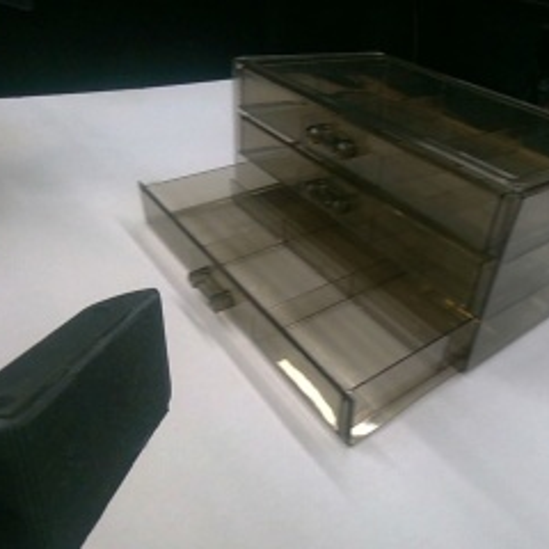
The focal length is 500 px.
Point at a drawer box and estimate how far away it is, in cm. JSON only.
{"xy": [396, 234], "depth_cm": 26.4}
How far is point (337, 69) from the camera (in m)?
0.363
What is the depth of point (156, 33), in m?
0.894
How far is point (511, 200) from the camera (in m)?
0.203
